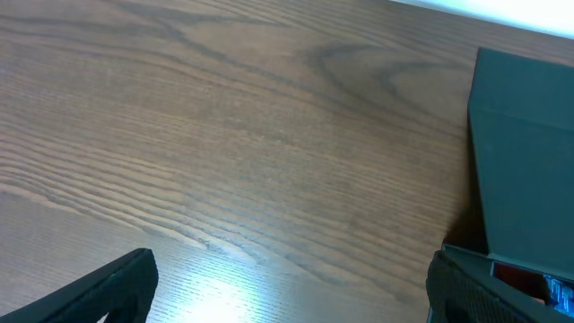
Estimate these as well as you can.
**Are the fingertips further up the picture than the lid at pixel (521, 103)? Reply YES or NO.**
NO

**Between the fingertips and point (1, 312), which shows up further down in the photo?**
Point (1, 312)

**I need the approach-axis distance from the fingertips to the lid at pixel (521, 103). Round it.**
Approx. 0.27 m

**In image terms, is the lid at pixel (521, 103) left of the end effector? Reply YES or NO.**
NO

